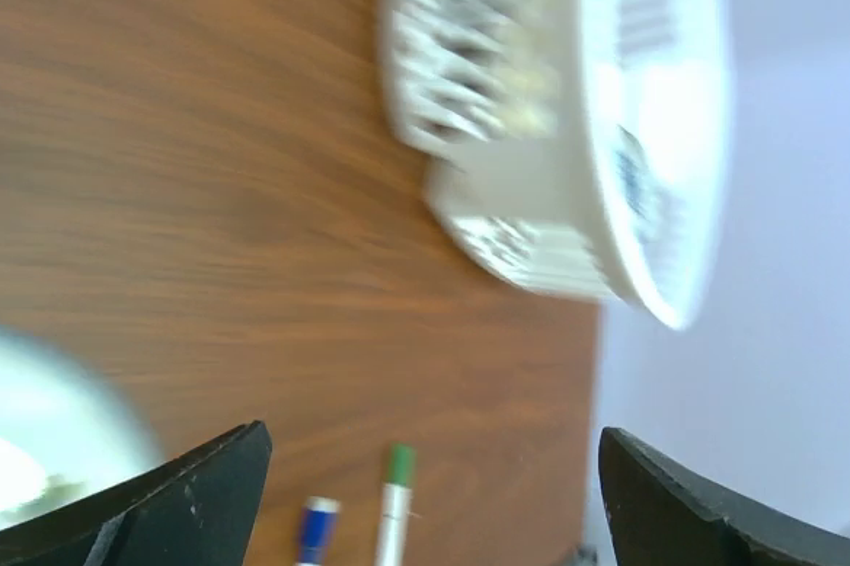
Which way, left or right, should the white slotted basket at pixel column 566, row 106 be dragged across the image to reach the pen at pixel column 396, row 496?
left
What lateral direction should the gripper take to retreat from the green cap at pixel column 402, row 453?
right
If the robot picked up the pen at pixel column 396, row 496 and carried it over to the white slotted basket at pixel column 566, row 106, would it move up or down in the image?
up
